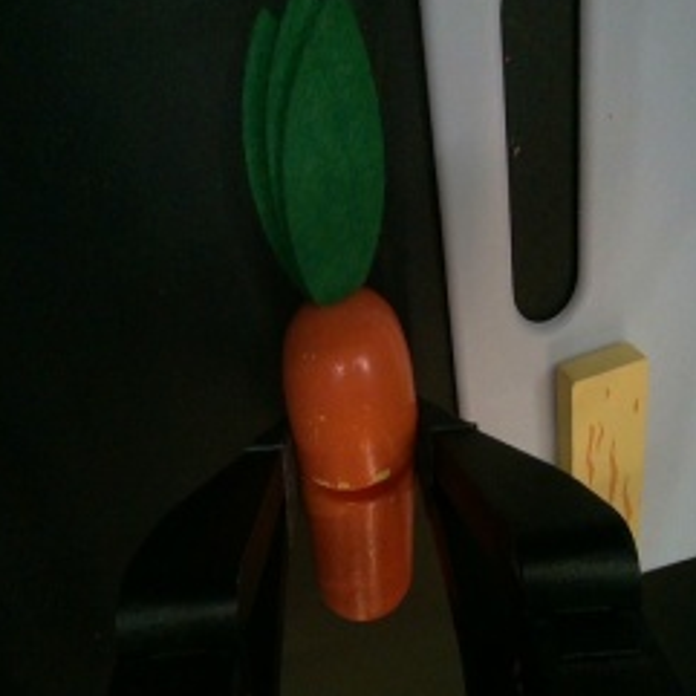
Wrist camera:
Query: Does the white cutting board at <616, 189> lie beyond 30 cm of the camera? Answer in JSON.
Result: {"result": false}
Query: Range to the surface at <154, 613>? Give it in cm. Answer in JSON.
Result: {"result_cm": 6.9}
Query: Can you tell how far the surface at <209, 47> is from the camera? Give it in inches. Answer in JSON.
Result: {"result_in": 4.7}
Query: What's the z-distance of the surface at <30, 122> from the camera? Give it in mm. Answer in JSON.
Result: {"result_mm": 123}
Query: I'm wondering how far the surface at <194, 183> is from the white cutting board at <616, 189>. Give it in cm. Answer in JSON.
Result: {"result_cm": 12.3}
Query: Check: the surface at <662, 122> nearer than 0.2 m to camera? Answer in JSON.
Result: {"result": true}
